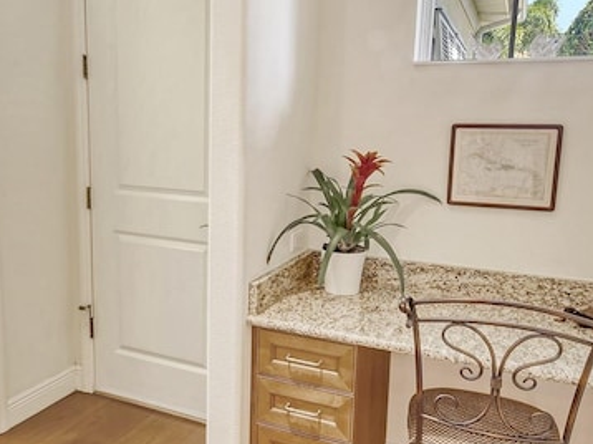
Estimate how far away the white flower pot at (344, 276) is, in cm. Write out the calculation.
Edge pixels: (344, 251), (344, 296)
True size ≈ 15.7 cm
Size in the image = 296 - 251 = 45 px
Focal length ≈ 560 px
Distance = focal length × true size / size in the image = 560 × 15.7 / 45 = 195.4 cm
